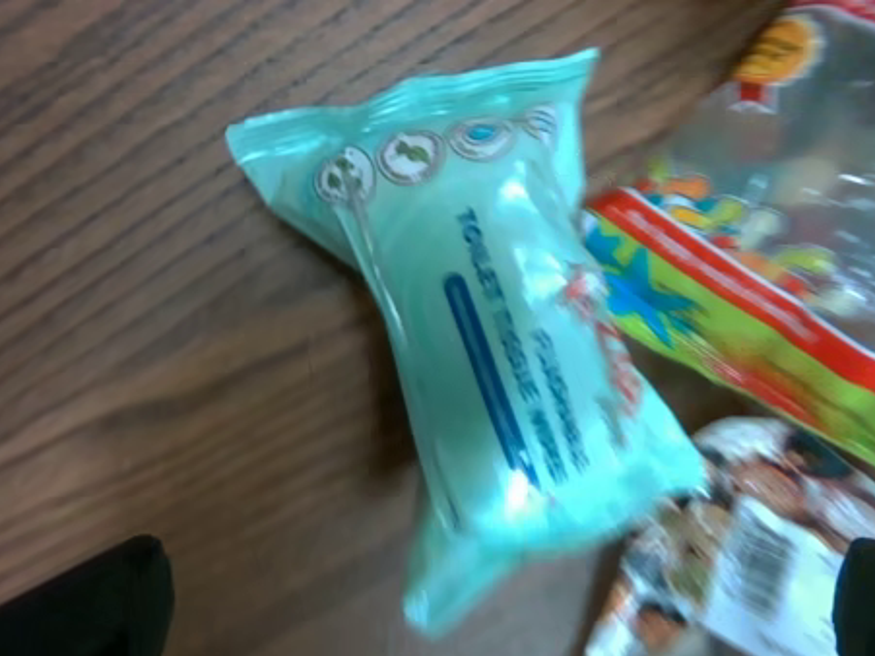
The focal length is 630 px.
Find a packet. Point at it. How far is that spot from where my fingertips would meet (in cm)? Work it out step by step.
Where the fingertips would meet: at (488, 574), depth: about 9.5 cm
Packet: at (425, 177), depth: about 13.0 cm
Forward = object depth - fingertip depth = 13.0 - 9.5 = 3.5 cm
Right of the fingertips: about -1.3 cm
Down from the fingertips: about -6.9 cm
Total distance = sqrt(forward^2 + right^2 + down^2) = sqrt(3.5^2 + (-1.3)^2 + (-6.9)^2) = 7.8 cm
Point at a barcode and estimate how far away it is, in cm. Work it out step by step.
Location: (761, 546)
Edge pixels: (749, 607), (768, 528)
Size in the image = sqrt((768 - 749)^2 + (607 - 528)^2) = 81 px
Real size: about 2.2 cm
Distance = focal length * real size / size in the image = 630 * 2.2 / 81 = 17.1 cm
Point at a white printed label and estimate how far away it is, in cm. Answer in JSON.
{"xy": [771, 594], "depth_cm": 16.6}
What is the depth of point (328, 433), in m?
0.17
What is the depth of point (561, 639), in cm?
18.8
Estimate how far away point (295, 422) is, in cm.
17.0
